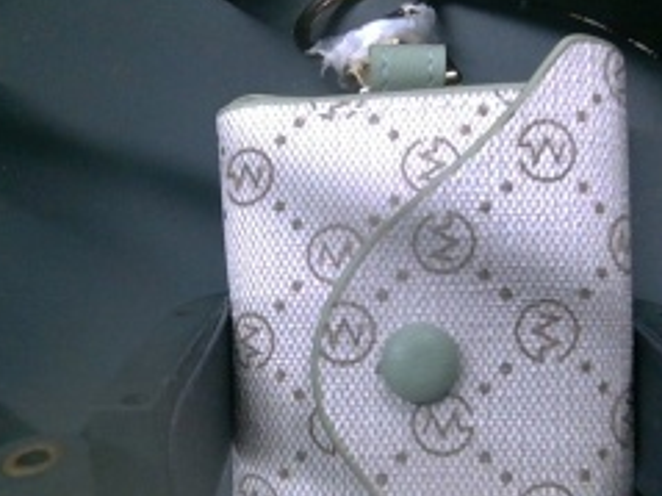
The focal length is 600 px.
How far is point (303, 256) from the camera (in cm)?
8.4
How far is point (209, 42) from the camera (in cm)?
14.2
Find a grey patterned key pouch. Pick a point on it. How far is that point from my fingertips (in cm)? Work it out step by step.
Where the fingertips would meet: pixel (412, 333), depth ≈ 11.2 cm
Grey patterned key pouch: pixel (425, 206), depth ≈ 8.1 cm
Ahead = object depth - fingertip depth = 8.1 - 11.2 = -3.1 cm
Right of the fingertips ≈ -0.1 cm
Down from the fingertips ≈ -1.9 cm
Straight-line distance = sqrt(ahead^2 + right^2 + down^2) = sqrt((-3.1)^2 + (-0.1)^2 + (-1.9)^2) = 3.6 cm
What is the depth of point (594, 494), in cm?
8.1
